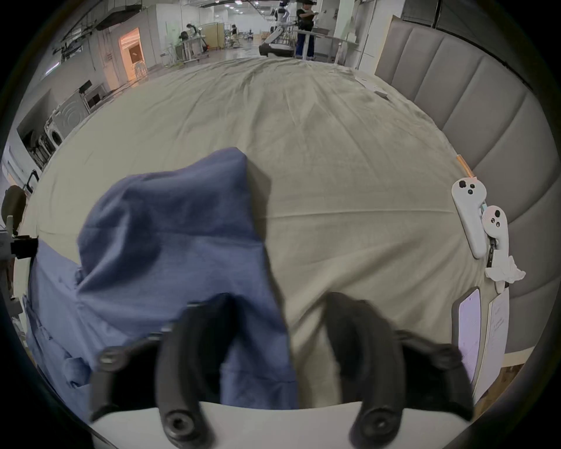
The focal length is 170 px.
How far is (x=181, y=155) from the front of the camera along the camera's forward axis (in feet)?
0.496

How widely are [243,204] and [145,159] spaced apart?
156 mm

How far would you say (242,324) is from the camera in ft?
0.317

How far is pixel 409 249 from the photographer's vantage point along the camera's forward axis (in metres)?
0.120

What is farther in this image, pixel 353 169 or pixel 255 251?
pixel 353 169

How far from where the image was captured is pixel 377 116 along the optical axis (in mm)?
227

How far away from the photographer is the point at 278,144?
163 millimetres

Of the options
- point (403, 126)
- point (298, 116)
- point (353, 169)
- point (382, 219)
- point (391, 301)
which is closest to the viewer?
point (391, 301)

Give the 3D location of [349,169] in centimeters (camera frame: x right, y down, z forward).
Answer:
(7.0, -5.7, 15.4)

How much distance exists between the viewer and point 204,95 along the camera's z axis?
0.746 feet

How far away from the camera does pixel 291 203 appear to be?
0.132 m

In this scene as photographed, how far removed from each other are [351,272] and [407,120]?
37.5cm

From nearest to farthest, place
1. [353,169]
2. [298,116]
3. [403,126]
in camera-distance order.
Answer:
[353,169], [298,116], [403,126]

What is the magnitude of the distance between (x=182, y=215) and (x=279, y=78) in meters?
0.364

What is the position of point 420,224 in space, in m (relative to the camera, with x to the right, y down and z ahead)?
(0.145, 0.000, 0.133)

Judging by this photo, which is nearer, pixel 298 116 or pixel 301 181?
pixel 301 181

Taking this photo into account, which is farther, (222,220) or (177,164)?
(177,164)

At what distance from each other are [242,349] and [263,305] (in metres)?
0.037

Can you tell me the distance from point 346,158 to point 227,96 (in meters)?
0.231

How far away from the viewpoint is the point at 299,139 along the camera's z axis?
0.169 metres

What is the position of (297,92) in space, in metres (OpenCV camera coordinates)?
(0.030, -0.241, 0.238)

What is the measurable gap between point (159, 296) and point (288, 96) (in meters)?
0.322

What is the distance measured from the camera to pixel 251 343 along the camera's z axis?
91mm
